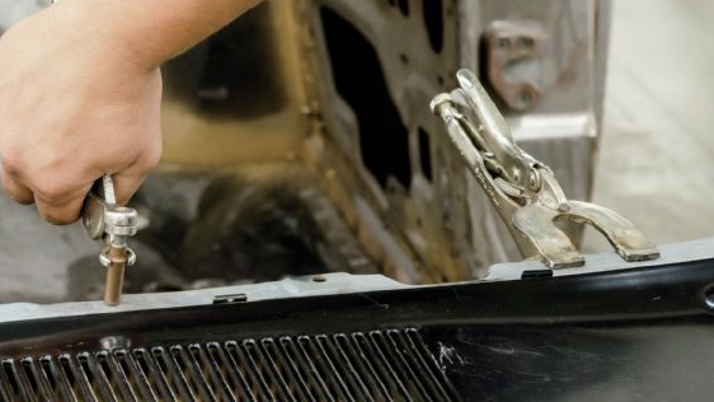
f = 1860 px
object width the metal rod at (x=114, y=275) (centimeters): 1.0
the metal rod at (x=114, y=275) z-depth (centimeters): 111.6
